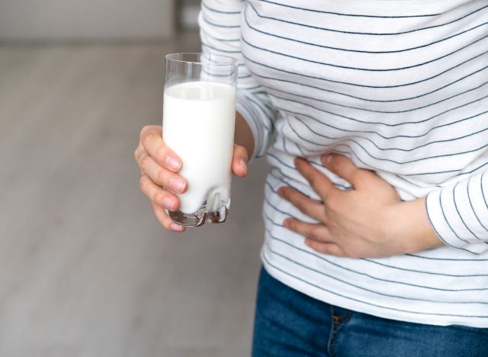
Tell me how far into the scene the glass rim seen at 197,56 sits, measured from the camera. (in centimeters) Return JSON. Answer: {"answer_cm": 94}
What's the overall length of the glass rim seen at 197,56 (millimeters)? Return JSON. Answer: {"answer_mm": 64}
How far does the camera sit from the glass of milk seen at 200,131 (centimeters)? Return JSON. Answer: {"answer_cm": 90}
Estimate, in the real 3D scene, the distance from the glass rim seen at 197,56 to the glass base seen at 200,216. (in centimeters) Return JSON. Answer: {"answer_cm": 14}
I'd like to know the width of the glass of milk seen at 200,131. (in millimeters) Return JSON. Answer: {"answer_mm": 60}
